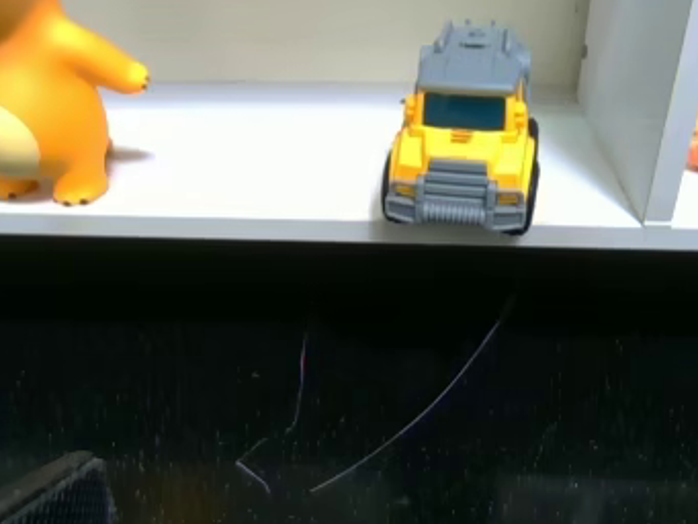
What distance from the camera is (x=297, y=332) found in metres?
0.384

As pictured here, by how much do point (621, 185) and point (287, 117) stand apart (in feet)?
0.655

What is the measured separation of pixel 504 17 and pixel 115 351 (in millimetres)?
314

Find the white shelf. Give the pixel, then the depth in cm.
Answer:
[238, 207], 31.3 cm

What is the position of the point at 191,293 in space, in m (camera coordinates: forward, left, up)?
(0.421, 0.098, -0.020)

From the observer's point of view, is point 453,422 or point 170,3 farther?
point 170,3

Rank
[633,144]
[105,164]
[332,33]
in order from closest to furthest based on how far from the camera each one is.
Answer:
[633,144], [105,164], [332,33]

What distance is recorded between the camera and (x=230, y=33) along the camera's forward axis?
460mm

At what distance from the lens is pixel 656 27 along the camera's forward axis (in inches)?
11.08

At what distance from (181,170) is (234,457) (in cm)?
14.8

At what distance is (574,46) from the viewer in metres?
0.433

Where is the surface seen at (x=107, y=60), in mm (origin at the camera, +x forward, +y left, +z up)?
(305, 106, 89)

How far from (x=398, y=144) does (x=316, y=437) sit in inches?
5.58

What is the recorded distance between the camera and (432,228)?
288 millimetres

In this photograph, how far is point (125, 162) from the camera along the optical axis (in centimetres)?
36.3

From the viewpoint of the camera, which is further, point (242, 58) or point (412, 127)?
point (242, 58)

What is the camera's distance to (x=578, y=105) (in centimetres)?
41.8

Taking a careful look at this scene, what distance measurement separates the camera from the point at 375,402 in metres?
0.331
